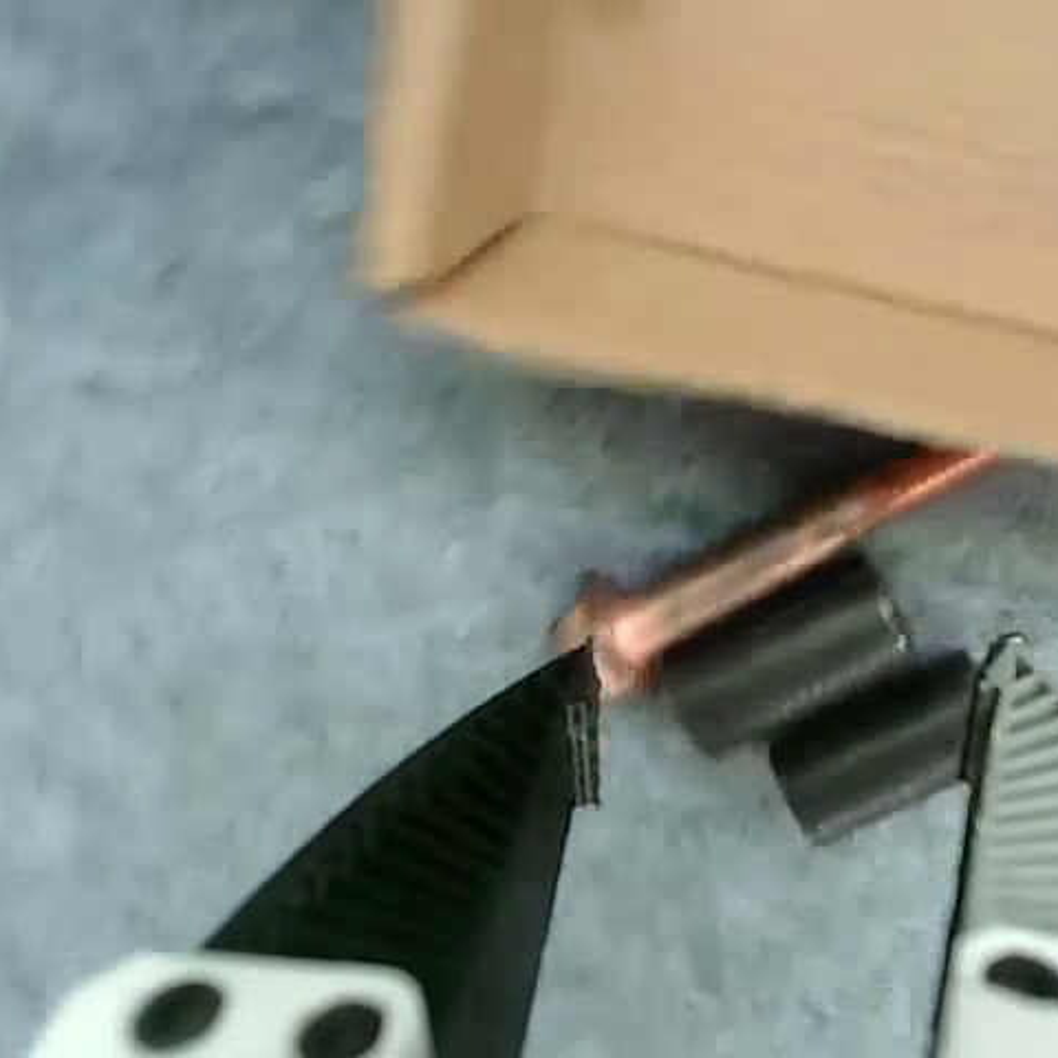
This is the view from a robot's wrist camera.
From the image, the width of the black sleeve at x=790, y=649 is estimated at 0.017 metres.
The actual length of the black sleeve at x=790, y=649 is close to 0.036 metres.
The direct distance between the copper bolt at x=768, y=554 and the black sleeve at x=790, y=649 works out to 0.014 metres.
